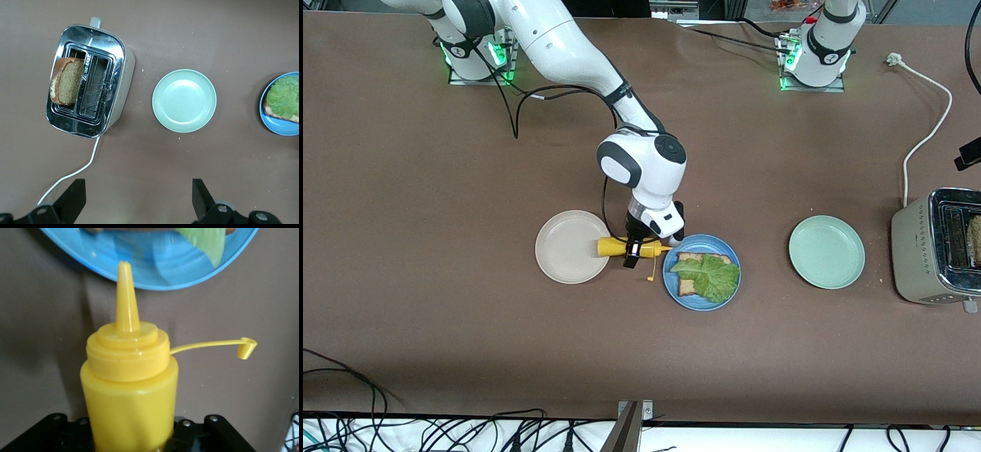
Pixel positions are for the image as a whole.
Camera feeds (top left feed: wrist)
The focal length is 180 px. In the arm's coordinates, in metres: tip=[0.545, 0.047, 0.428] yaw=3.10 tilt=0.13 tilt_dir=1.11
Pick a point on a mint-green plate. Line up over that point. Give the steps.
Mint-green plate: pixel (185, 100)
Spot straight below the gripper: (155, 106)
Error right in the picture ≈ 0.097 m
Error up in the picture ≈ 0.014 m
Picture right, in the arm's axes = (cos(yaw), sin(yaw)) = (cos(3.10), sin(3.10)) = (-0.999, 0.042)
Picture up, in the arm's axes = (-sin(yaw), cos(yaw)) = (-0.042, -0.999)
Move = error right * picture right + error up * picture up = 0.097 * (-0.999, 0.042) + 0.014 * (-0.042, -0.999) = (-0.097, -0.010) m
New position = tip + move = (0.545, 0.047) + (-0.097, -0.010) = (0.448, 0.037) m
Distance to move = sqrt((-0.097)^2 + (-0.010)^2) = 0.098 m
Already lined up (within 0.02 m)? 0.098 >= 0.02, so no
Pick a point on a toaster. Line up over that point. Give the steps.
Toaster: pixel (88, 79)
Spot straight below the gripper: (155, 106)
Error right in the picture ≈ -0.144 m
Error up in the picture ≈ 0.088 m
Picture right, in the arm's axes = (cos(yaw), sin(yaw)) = (cos(3.10), sin(3.10)) = (-0.999, 0.042)
Picture up, in the arm's axes = (-sin(yaw), cos(yaw)) = (-0.042, -0.999)
Move = error right * picture right + error up * picture up = -0.144 * (-0.999, 0.042) + 0.088 * (-0.042, -0.999) = (0.140, -0.094) m
New position = tip + move = (0.545, 0.047) + (0.140, -0.094) = (0.685, -0.047) m
Distance to move = sqrt(0.140^2 + (-0.094)^2) = 0.169 m
Already lined up (within 0.02 m)? 0.169 >= 0.02, so no
